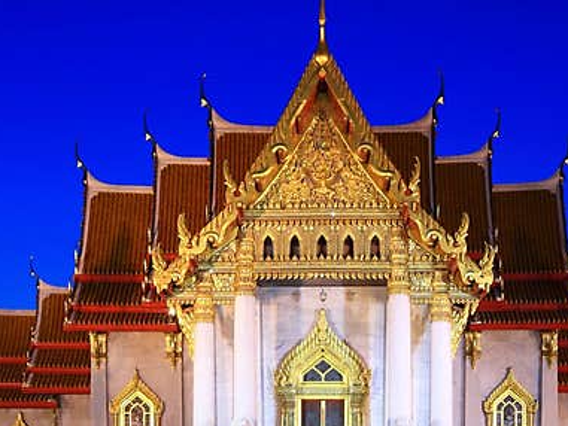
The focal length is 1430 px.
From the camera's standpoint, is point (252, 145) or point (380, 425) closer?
point (380, 425)

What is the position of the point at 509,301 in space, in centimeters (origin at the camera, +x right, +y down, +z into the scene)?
(617, 243, 3897)

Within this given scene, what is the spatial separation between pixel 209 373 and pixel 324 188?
5.27 m

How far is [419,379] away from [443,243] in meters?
3.36

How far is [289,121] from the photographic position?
35.4m

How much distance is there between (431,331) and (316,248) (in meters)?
3.43

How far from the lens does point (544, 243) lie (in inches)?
1614

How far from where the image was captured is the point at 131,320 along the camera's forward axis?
38586 mm

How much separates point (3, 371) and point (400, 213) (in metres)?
14.8

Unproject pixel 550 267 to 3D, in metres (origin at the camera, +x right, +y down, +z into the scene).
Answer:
(7.55, 1.54, 40.24)

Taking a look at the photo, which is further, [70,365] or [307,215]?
[70,365]

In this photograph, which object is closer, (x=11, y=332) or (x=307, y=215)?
(x=307, y=215)

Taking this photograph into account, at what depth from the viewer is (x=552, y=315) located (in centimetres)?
3867

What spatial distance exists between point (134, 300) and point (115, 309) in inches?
26.4

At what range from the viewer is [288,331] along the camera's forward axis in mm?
36491

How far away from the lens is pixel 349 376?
36.1 m

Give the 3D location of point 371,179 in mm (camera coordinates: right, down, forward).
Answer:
(2131, -809, 34614)

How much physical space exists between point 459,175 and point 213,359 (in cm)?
1116

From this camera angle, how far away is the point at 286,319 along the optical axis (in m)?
36.5

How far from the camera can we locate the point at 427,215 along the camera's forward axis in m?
34.4

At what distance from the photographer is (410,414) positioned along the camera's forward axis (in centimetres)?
3331
